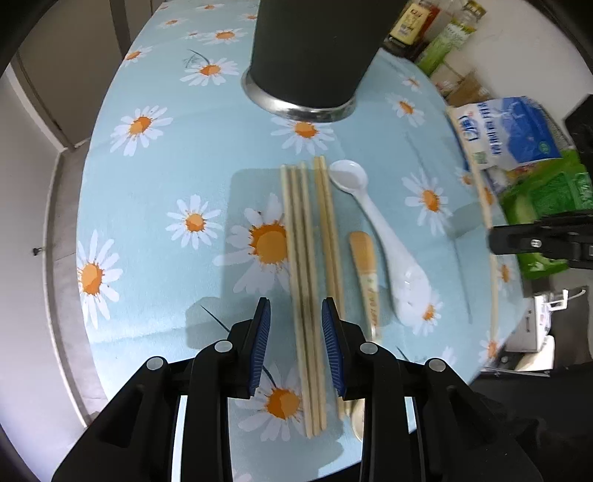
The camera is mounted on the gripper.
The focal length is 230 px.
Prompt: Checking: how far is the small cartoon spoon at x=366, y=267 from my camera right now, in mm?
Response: Around 147 mm

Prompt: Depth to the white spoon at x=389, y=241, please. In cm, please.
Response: Around 14.9 cm

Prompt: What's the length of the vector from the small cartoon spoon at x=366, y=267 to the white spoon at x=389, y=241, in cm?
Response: Around 2.5 cm

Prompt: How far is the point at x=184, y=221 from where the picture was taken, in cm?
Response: Around 13.7 cm

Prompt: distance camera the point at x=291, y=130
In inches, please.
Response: Around 6.8 in

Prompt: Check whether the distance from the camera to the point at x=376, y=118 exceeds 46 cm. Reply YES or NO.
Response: NO

